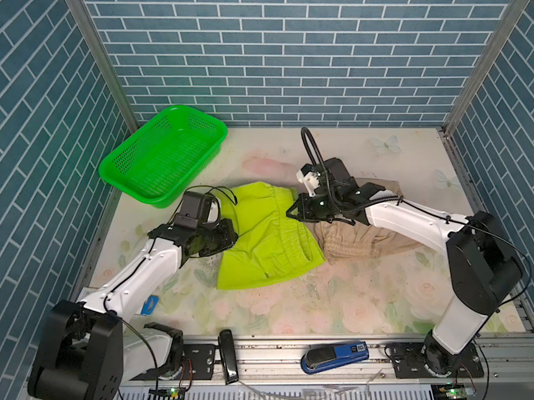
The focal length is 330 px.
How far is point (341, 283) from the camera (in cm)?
87.6
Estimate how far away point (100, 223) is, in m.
1.04
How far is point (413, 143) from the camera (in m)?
1.23
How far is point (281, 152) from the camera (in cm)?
117.7
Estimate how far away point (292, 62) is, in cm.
106.2
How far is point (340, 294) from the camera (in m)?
0.85
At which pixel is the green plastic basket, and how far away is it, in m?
(160, 157), 1.158 m
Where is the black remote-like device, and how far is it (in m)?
(226, 346), 0.750 m
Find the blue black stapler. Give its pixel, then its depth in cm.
(320, 357), 71.2 cm
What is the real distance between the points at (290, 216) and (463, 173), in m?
0.71
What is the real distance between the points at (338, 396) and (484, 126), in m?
0.90
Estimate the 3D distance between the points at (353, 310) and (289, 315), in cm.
16.4
